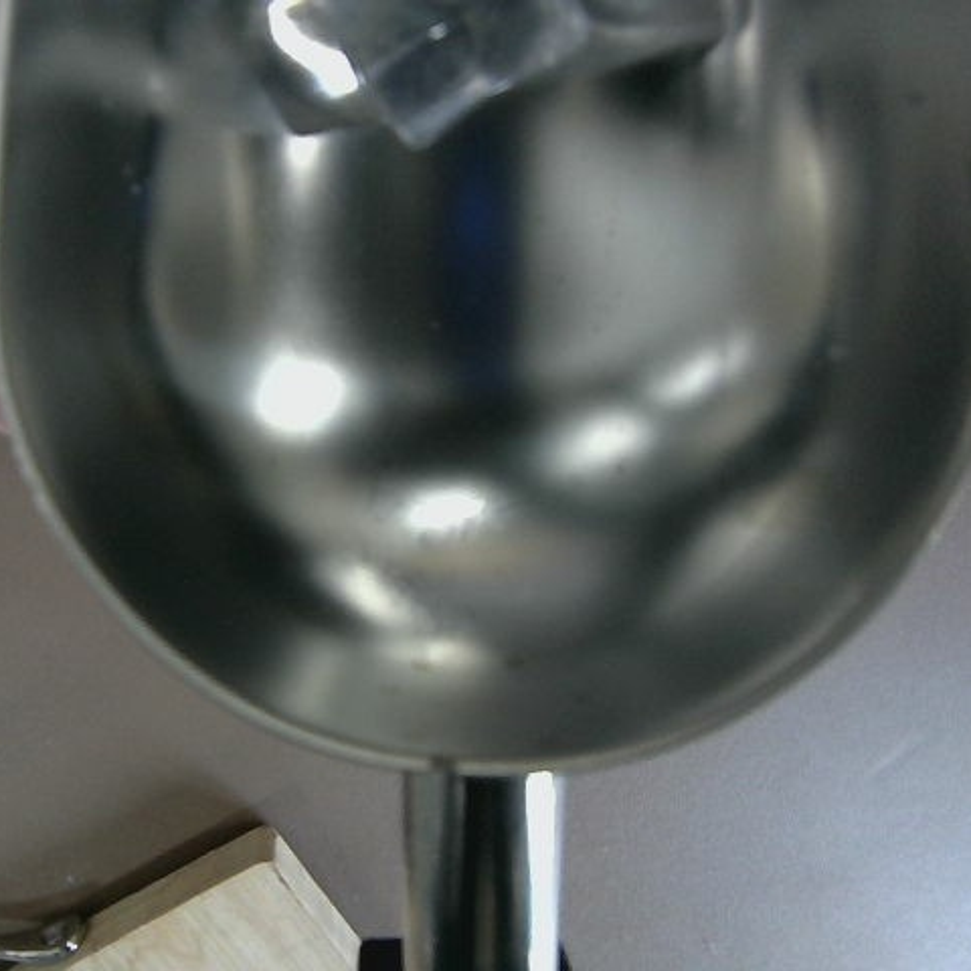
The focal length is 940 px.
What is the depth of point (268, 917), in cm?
26.2
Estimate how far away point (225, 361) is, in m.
0.108
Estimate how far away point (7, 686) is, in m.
0.247
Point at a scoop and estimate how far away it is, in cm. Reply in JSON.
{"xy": [496, 450], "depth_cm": 11.3}
